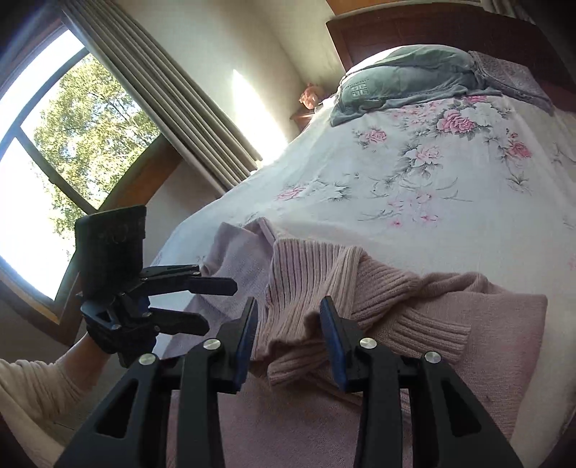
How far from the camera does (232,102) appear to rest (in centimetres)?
118.5

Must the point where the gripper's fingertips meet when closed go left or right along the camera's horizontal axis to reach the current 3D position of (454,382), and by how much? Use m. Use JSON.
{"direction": "right", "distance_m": 0.057}

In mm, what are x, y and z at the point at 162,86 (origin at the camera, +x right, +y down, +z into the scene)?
(-654, -827, 788)

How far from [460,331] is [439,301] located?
0.043 meters

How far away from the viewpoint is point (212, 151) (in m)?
1.110

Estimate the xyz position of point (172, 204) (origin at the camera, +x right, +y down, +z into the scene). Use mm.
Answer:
(-676, -242, 1158)

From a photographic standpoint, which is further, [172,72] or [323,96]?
[323,96]

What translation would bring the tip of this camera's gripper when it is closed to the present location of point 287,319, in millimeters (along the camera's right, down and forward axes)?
(-2, 34, 74)

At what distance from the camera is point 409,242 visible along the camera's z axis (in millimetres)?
357

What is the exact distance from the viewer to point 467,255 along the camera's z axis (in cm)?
28.4

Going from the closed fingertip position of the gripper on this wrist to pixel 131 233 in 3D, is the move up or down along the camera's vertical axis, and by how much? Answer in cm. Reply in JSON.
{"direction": "up", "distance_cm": 4.9}

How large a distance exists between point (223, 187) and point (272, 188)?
62.8cm

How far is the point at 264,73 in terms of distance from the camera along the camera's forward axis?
1.326 metres

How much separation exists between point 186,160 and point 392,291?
45.95 inches

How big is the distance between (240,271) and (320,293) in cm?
16.0

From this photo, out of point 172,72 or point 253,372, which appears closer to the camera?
point 253,372

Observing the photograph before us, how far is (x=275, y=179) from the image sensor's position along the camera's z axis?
0.754 metres

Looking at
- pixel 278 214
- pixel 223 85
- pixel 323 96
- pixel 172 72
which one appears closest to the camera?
pixel 278 214

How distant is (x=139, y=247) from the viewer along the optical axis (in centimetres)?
20.3

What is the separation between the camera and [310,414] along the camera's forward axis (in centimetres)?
15.7

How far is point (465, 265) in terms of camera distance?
0.900 ft

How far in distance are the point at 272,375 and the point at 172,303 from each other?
1.187ft

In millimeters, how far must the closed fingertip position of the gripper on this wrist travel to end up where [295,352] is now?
73

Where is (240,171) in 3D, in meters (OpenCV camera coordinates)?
(-0.285, -0.451, 1.263)

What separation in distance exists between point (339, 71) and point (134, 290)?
1897 mm

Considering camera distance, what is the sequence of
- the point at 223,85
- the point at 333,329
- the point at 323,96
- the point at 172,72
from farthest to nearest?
the point at 323,96, the point at 223,85, the point at 172,72, the point at 333,329

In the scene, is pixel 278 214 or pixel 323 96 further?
pixel 323 96
